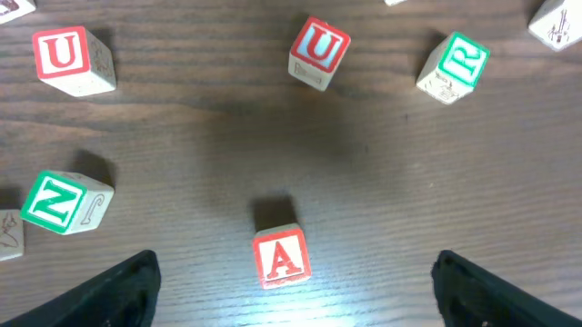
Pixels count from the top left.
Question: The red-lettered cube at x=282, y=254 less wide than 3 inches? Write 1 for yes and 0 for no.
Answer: 1

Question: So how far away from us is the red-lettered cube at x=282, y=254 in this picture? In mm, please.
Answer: 170 millimeters

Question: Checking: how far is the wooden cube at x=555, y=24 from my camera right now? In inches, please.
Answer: 8.3 inches

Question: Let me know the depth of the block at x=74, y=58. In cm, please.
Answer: 17.5 centimeters

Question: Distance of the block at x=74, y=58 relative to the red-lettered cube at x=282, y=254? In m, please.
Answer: 0.170 meters

